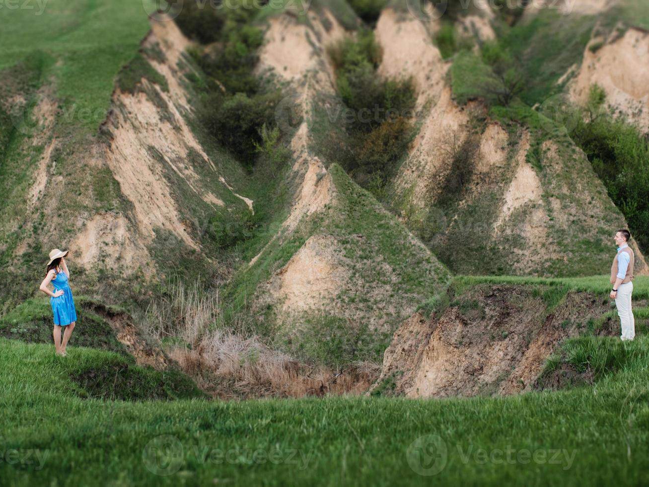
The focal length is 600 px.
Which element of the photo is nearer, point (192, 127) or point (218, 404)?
point (218, 404)

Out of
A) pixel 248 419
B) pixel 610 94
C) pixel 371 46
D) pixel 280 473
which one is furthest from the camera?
pixel 371 46

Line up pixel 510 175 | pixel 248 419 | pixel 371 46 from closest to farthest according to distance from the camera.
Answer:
1. pixel 248 419
2. pixel 510 175
3. pixel 371 46

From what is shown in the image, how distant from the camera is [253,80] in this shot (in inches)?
1564

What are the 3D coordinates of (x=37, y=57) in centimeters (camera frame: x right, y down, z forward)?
(-1509, -975, 3169)

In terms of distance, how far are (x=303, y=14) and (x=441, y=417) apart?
4075 cm

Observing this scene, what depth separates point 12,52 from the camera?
31.8 metres

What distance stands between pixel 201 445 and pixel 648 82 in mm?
37233

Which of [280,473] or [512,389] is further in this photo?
[512,389]

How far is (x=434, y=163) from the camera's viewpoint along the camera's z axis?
3255 cm

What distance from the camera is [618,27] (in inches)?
1470

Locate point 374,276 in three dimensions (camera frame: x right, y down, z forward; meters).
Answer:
(1.80, 1.17, 21.58)

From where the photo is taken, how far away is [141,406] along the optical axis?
707 cm

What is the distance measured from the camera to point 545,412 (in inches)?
233

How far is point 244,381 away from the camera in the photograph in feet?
58.4

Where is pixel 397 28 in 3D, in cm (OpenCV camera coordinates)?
(515, -1516, 4237)

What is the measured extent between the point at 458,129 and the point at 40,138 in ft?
69.1

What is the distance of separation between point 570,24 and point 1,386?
153ft

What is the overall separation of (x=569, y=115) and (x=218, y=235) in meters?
21.5

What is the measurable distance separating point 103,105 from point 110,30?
29.4ft

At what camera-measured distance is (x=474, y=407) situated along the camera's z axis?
648cm

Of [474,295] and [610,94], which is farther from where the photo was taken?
[610,94]

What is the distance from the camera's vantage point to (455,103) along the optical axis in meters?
33.4
